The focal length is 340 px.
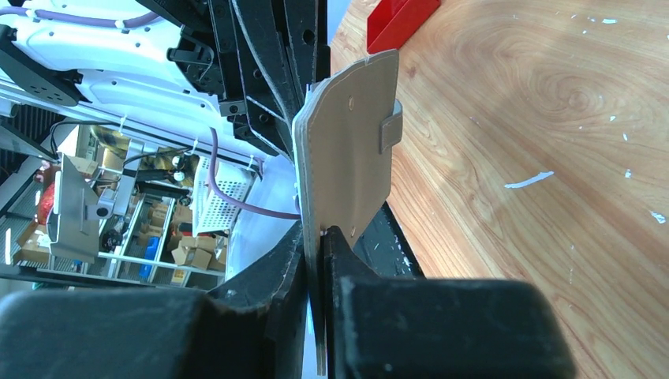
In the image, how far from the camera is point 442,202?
0.944 ft

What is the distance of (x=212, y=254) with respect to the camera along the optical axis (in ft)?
13.403

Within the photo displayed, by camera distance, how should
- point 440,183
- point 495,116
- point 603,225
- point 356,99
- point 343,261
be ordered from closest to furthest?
1. point 343,261
2. point 356,99
3. point 603,225
4. point 495,116
5. point 440,183

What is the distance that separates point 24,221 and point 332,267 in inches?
227.01

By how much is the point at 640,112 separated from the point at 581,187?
0.155ft

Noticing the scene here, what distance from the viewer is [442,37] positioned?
0.352 metres

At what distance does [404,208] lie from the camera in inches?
13.06

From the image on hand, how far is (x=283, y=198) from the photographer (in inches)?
26.32

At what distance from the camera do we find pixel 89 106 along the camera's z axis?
70.2 cm

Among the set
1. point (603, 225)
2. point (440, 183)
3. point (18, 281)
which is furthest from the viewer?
point (18, 281)

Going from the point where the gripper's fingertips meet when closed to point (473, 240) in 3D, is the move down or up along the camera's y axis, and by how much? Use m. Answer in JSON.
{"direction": "down", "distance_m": 0.021}

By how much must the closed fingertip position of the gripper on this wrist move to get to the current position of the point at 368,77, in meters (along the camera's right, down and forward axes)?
(0.025, -0.074, 0.024)

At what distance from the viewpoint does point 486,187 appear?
0.829 ft

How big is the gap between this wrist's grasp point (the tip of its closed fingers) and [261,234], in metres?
0.620

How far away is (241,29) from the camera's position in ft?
0.636

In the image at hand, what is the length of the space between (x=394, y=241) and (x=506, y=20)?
217 mm

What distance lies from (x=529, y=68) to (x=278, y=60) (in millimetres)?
186

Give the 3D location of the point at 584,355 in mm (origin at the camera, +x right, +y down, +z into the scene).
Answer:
(130, 86, 171)

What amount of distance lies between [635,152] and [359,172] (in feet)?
0.478

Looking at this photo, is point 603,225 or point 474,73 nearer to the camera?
point 603,225

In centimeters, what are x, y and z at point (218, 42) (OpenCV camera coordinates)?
(-7.0, -9.0, 20.9)

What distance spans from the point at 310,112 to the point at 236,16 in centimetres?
11.8

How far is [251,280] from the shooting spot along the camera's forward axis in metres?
0.083

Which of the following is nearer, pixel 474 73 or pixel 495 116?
pixel 495 116

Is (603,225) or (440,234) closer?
(603,225)

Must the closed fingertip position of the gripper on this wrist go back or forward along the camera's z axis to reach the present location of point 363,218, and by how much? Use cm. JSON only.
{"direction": "forward", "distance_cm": 3.7}

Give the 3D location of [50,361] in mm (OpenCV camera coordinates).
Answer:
(-25, 15, 30)
